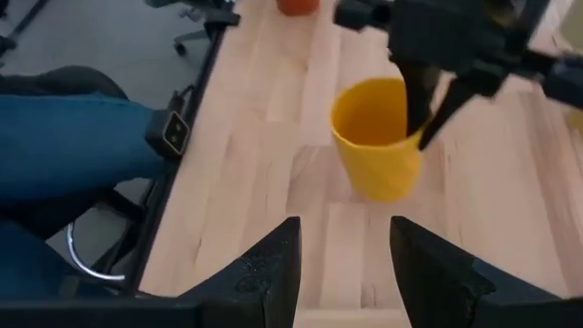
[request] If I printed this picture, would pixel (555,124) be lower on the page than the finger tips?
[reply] no
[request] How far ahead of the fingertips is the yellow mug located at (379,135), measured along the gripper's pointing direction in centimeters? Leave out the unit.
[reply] 23.1
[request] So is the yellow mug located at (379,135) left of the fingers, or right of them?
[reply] right
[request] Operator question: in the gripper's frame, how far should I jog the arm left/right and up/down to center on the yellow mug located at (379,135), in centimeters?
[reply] right by 5.1, down by 2.5
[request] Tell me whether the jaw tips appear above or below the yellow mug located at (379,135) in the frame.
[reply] below
